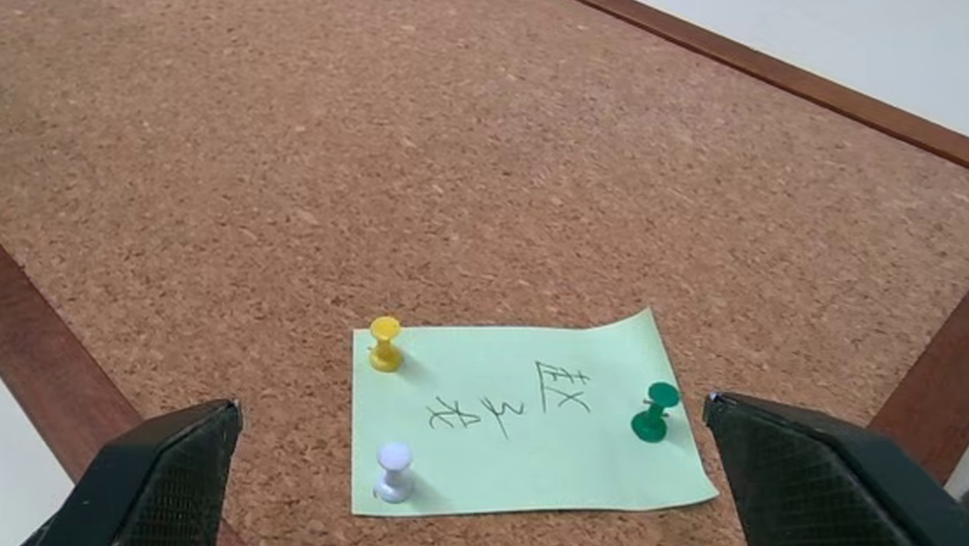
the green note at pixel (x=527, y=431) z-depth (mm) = 152
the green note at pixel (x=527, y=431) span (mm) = 77
